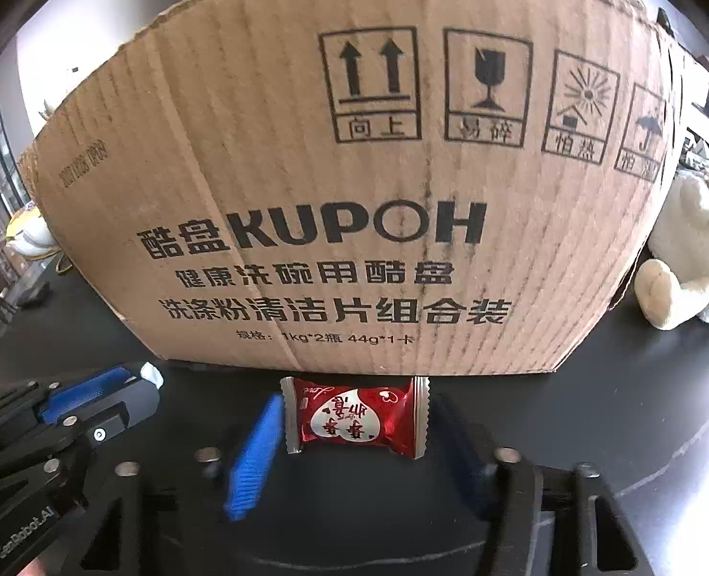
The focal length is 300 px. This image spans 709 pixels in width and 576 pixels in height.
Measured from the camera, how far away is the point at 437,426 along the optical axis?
0.346 ft

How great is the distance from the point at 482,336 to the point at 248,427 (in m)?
0.088

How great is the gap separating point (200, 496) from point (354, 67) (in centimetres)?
10.0

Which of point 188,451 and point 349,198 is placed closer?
point 349,198

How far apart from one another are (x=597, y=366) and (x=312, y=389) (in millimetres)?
152

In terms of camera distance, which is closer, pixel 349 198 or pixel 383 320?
pixel 349 198

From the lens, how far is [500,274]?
0.077m

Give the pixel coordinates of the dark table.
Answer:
(641, 408)

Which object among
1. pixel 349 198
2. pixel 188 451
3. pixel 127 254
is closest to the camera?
pixel 349 198

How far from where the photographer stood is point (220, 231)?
7.6 cm

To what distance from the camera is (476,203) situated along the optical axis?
6.2 cm

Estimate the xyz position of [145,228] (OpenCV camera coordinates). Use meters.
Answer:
(-0.066, -0.021, 0.076)

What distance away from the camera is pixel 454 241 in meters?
0.071

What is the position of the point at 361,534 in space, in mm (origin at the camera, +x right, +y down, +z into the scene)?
(3, 96, 86)

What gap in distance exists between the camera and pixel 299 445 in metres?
0.113

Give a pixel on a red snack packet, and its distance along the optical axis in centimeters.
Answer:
(355, 415), 10.6 centimeters

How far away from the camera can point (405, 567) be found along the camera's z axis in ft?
0.243

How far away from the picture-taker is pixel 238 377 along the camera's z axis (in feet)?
0.478

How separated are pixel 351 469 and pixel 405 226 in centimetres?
9.9
